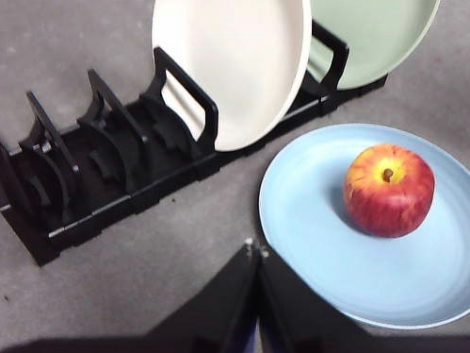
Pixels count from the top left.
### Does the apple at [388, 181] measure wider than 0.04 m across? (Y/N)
Y

